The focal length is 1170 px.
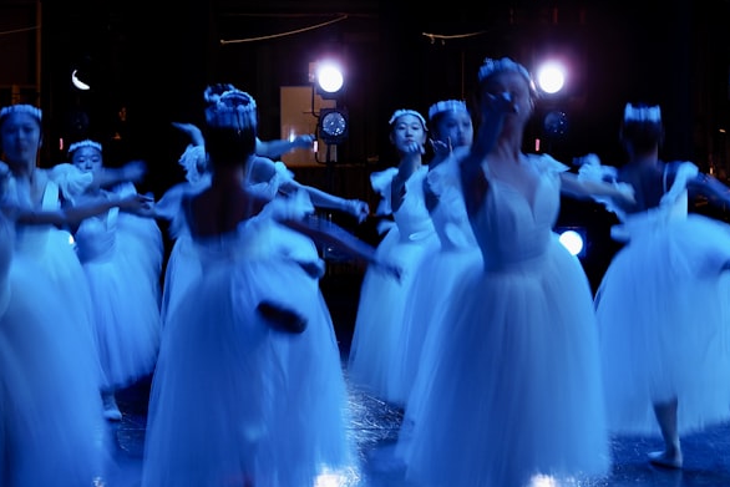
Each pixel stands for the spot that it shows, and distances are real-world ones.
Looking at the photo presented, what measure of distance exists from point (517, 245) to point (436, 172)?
1.52m

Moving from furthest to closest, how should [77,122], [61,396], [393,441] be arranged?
[77,122] > [393,441] > [61,396]

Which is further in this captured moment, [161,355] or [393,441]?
[393,441]

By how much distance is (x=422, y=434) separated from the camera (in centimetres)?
426

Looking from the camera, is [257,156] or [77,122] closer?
[257,156]

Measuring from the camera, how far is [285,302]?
161 inches

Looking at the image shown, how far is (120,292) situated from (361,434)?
190 centimetres

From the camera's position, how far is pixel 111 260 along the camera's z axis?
7.55 meters

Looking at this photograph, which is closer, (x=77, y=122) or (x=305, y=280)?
(x=305, y=280)

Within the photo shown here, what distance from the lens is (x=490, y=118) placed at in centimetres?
424

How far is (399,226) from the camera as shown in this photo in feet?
24.1

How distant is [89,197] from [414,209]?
1948mm

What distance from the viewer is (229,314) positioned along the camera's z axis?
4.07m

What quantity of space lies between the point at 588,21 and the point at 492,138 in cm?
982

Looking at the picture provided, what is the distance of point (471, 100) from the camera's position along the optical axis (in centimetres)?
1400

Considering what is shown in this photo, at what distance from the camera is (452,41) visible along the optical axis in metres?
13.3

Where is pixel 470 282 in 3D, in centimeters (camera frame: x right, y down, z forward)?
(38, 14, 432)

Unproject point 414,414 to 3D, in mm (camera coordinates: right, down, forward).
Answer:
(192, 667, 4601)

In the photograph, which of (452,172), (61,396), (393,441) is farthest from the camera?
(393,441)

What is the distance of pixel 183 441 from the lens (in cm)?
401

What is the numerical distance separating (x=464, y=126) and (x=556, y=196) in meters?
2.40

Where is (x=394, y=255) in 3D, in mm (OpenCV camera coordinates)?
(177, 76, 7172)

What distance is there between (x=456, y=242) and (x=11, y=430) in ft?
10.2
